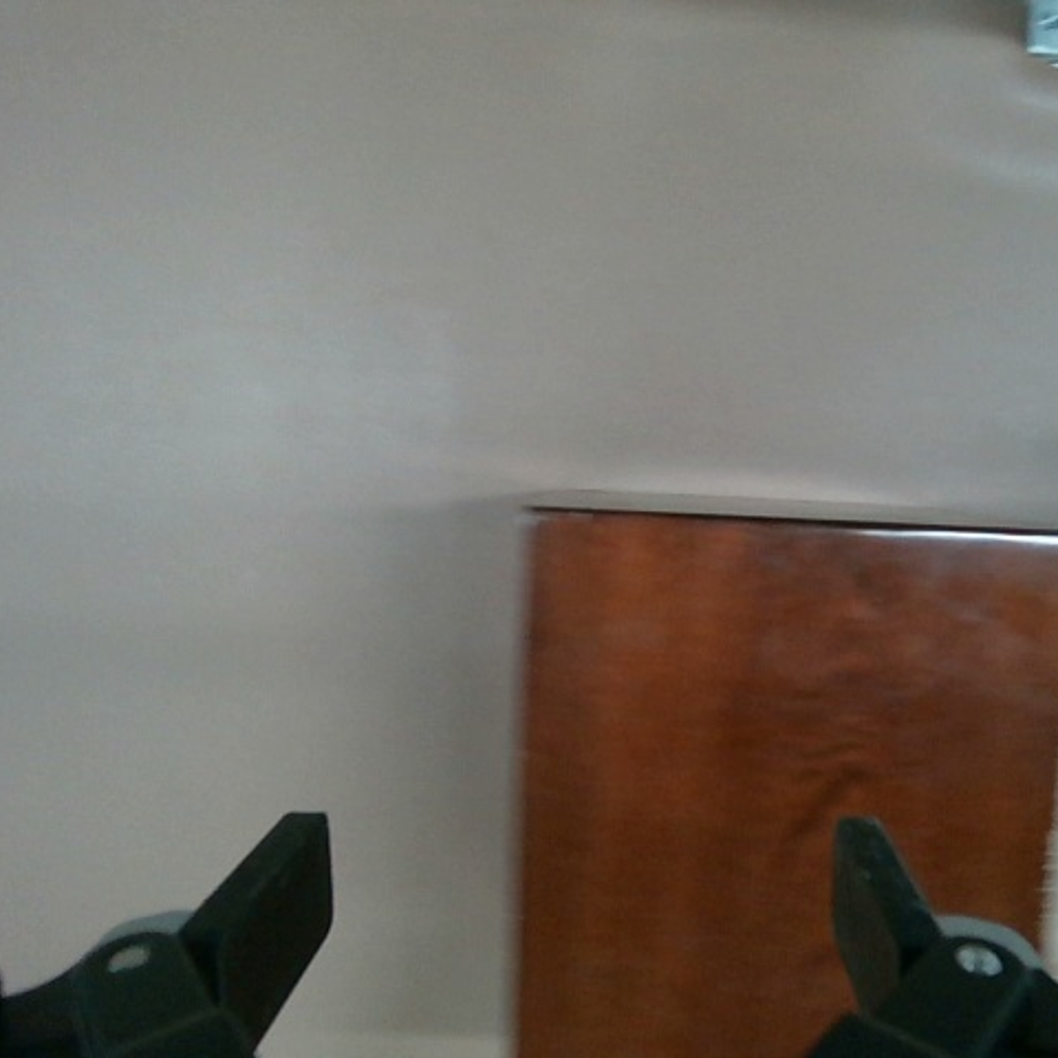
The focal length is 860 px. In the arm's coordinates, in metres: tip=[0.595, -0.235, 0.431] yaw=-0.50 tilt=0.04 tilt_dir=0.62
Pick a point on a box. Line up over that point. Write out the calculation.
Box: pixel (792, 772)
Where the gripper would land: (606, 647)
Error right in the picture ≈ 0.085 m
Error up in the picture ≈ -0.060 m
Picture right, in the arm's axes = (cos(yaw), sin(yaw)) = (cos(-0.50), sin(-0.50)) = (0.878, -0.479)
Picture up, in the arm's axes = (-sin(yaw), cos(yaw)) = (0.479, 0.878)
Move = error right × picture right + error up × picture up = 0.085 × (0.878, -0.479) + (-0.060) × (0.479, 0.878) = (0.046, -0.093) m
New position = tip + move = (0.595, -0.235) + (0.046, -0.093) = (0.641, -0.328) m
Distance to move = √(0.046² + (-0.093)²) = 0.104 m
Lined up before moving (within 0.02 m)? 0.104 ≥ 0.02, so no
